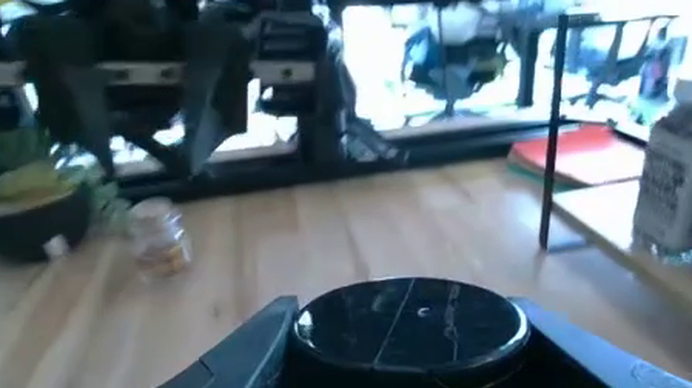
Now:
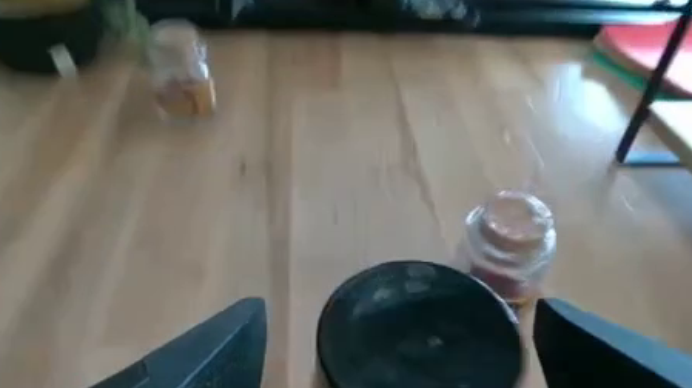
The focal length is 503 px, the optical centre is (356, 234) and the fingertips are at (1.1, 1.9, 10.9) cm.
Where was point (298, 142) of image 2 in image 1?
[264, 281]
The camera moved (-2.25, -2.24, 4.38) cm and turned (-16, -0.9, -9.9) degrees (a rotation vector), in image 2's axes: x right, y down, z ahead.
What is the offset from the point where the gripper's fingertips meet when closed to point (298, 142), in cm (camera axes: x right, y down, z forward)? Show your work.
Same point in image 1: (264, 281)
Lens distortion: small
With the camera's turn undone = (264, 281) rotated by (16, 0.9, 9.9) degrees = (276, 124)
Disparity in x = 276 − 298 = -22 px
Pixels from centre = 276 − 356 = -80 px
Depth = (focal length × move right − pixels from centre × move ahead) ÷ disparity = (503 × (-2.25) − (-80) × 4.38) ÷ (-22) = (-1131.75 − (-350.4)) ÷ (-22) = -781.35 ÷ (-22) = 35.5 cm
Right of the camera = (x − centre x) × depth ÷ focal length = (298 − 356) × 35.5 ÷ 503 = -4.1 cm
Down from the camera = (y − centre y) × depth ÷ focal length = (142 − 234) × 35.5 ÷ 503 = -6.5 cm
Offset = (right, down, depth) − fingertips = (-4.1, -6.5, 35.5) − (1.1, 1.9, 10.9) = (-5.2, -8.4, 24.6) cm
Between the fingers? no
